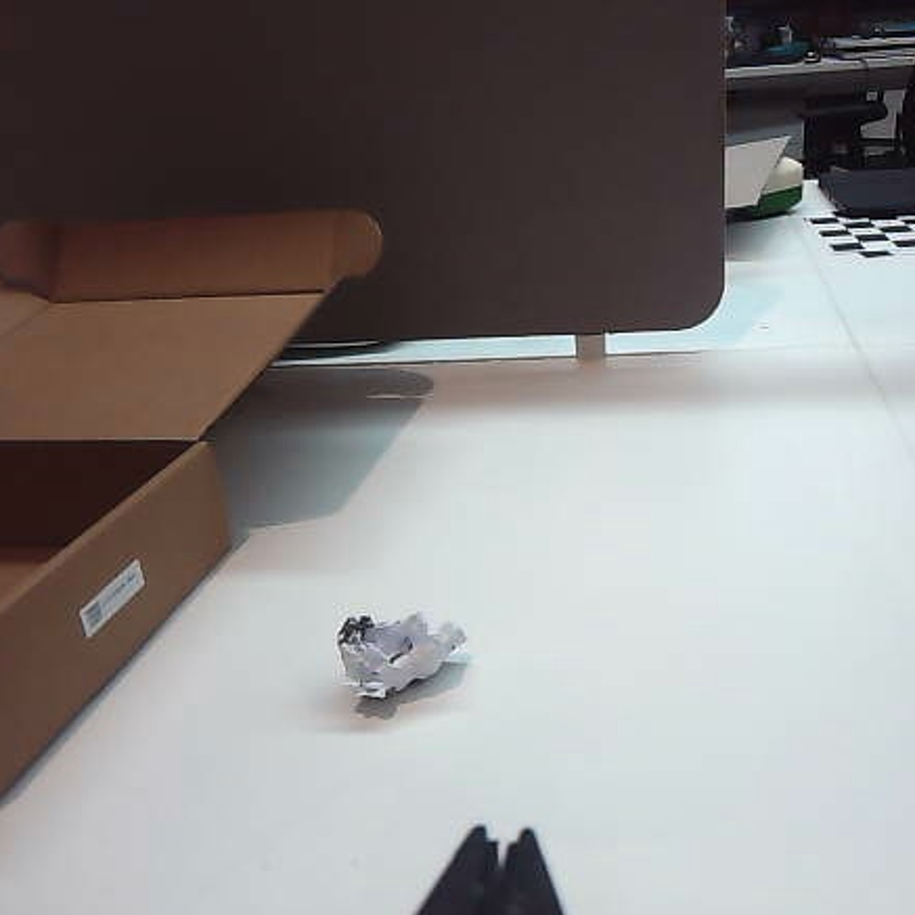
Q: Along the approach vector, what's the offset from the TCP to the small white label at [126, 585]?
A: 0.261 metres from the fingertips.
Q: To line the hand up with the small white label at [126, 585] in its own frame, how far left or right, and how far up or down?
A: Go 0.196 metres to the left and 0.162 metres down.
